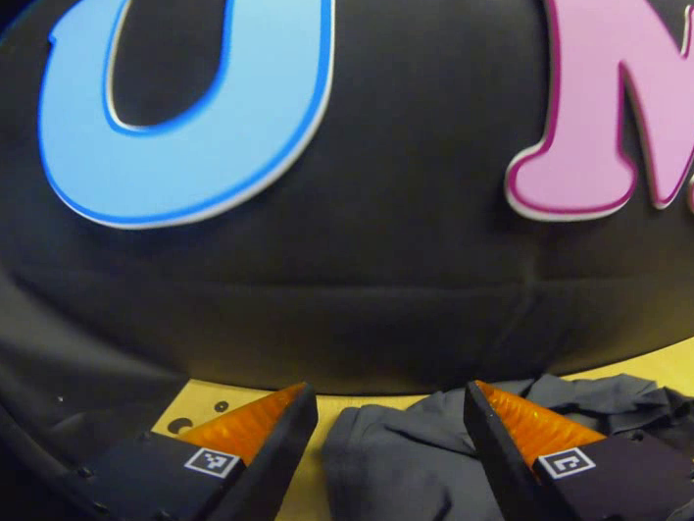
**Question:** Distance, the surface at (193, 204) to the surface at (165, 394) (inches)? Roughly is fine.
**Answer:** ~17 in

**Question:** Estimate how far from the lens the surface at (193, 204) is. Report lengths in inches. Roughly is fine.
**Answer:** ~8 in

**Question:** The surface at (329, 167) vs the surface at (165, 394): is the first one farther from the camera?
**Answer:** no

**Question:** Please report the distance between the lens and the surface at (281, 277). Report lengths in inches. Roughly is fine.
**Answer:** ~10 in

